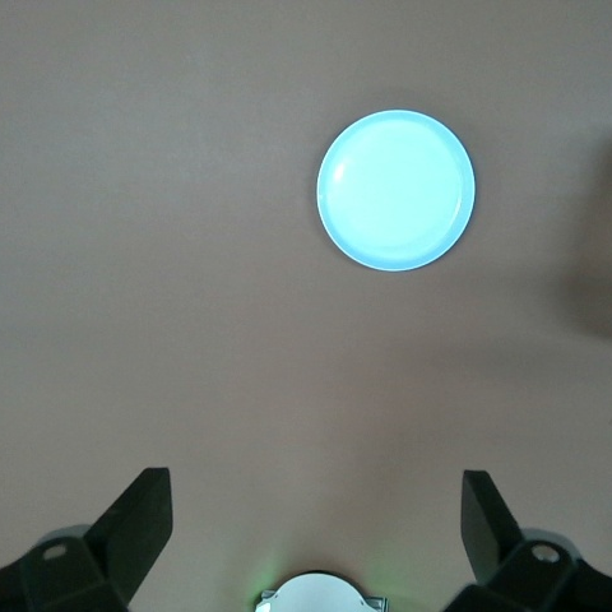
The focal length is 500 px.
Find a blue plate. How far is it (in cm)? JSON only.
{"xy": [395, 181], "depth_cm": 59.3}
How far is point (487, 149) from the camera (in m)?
0.58
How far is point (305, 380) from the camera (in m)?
0.66
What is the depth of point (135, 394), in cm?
67.7
